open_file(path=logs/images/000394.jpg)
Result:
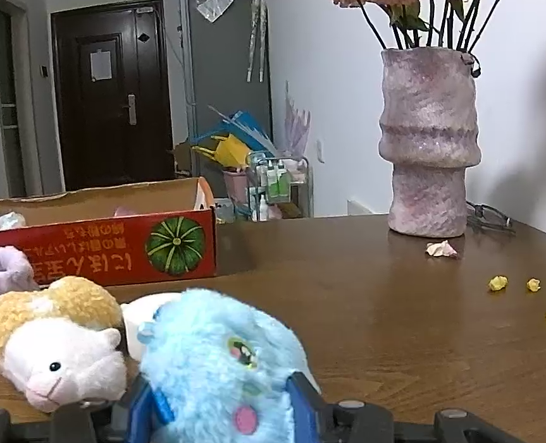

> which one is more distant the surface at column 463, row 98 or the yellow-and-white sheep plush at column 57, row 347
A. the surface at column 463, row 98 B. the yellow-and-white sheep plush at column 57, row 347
A.
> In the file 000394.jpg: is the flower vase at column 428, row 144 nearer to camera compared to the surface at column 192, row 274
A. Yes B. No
B.
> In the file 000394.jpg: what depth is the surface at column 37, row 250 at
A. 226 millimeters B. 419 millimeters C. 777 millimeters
B.
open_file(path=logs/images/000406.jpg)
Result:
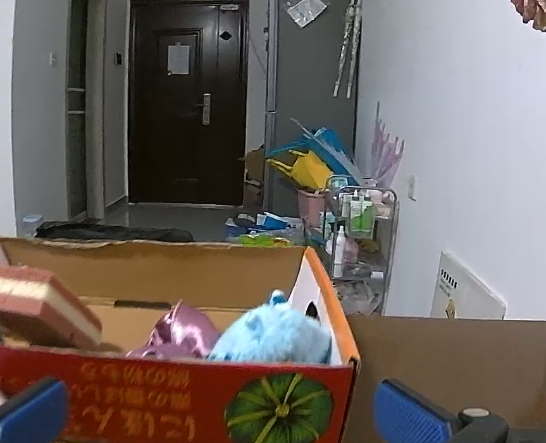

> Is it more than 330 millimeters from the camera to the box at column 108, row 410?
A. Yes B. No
B.
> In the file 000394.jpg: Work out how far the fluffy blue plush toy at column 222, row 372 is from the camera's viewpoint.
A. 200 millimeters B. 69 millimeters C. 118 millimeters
C.
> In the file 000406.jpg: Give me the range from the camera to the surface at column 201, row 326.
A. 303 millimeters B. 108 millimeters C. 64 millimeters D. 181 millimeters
A.
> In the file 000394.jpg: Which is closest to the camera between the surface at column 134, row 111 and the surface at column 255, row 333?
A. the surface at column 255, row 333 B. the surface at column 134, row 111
A.
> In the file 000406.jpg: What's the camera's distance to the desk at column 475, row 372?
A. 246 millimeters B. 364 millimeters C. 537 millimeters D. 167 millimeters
B.
